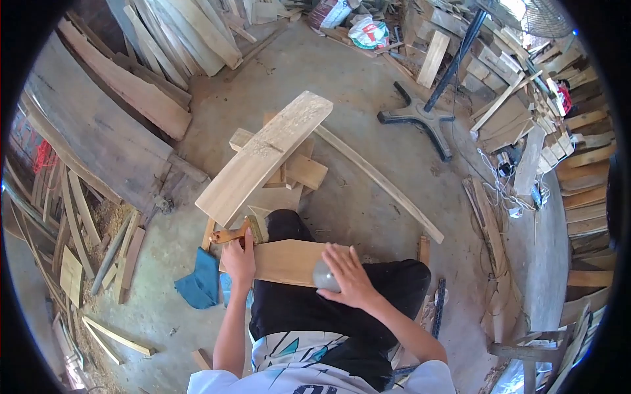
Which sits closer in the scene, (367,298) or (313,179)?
(367,298)

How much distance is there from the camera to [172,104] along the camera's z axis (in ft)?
2.43

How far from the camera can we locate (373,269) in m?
0.62

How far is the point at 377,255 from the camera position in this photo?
2.439ft

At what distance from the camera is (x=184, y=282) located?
0.64 meters

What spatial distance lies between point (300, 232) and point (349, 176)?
1.302 ft

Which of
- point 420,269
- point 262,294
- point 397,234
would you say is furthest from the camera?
point 397,234

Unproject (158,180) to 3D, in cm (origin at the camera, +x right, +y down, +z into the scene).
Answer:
(-71.3, -9.4, 73.3)

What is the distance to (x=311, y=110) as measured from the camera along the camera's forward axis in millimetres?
619

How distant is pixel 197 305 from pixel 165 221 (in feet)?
1.27

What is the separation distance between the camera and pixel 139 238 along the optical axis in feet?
2.10

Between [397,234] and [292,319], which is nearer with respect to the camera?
[292,319]

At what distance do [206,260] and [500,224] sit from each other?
1.57 m

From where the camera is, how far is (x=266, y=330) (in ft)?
1.40

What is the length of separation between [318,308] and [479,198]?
39.18 inches

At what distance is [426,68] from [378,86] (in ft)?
1.43

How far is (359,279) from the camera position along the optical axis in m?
0.45

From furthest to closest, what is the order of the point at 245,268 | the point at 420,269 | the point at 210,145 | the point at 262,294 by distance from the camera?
the point at 210,145 → the point at 420,269 → the point at 262,294 → the point at 245,268

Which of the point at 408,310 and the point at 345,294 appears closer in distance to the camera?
the point at 345,294

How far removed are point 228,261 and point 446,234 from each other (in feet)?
2.89

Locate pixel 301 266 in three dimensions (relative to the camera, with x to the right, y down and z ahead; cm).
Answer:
(-2.8, 15.9, 47.7)

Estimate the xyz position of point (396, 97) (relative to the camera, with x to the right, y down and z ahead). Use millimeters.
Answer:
(513, -638, 1056)

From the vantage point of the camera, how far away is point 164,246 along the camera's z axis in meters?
0.67
